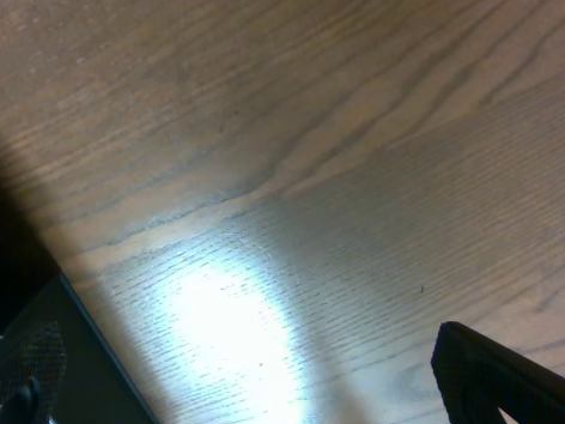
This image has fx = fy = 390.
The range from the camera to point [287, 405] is 32.7 cm.
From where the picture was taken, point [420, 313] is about 31.6 cm away.
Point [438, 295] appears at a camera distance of 31.3 cm.
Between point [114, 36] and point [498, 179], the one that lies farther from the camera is point [498, 179].
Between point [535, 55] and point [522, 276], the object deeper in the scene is point [522, 276].
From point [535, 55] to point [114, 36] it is 26.8 cm.
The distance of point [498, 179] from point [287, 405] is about 24.1 cm.
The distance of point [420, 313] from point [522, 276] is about 8.3 cm.
